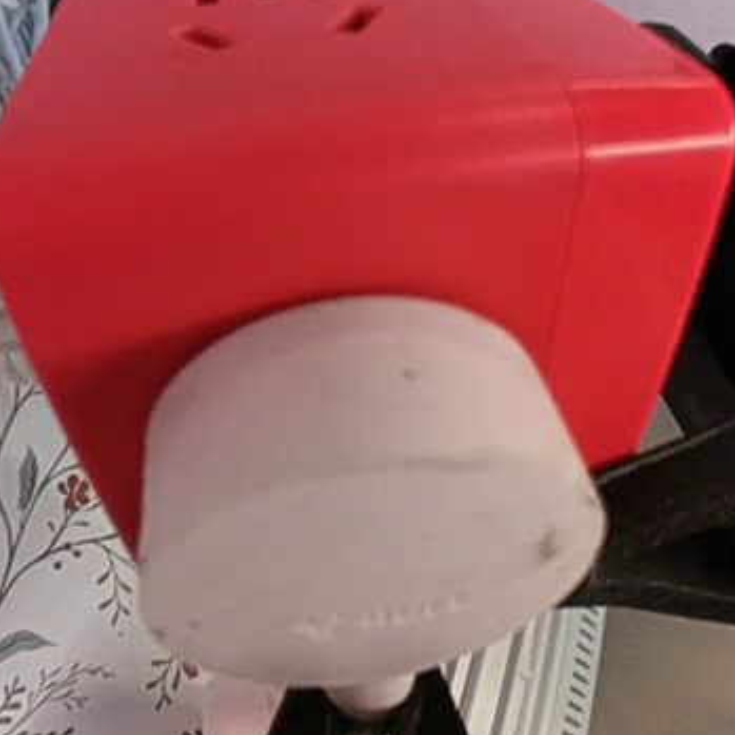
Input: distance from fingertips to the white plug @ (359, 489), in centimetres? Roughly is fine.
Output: 6 centimetres
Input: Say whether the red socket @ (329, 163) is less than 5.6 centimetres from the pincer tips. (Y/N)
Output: N
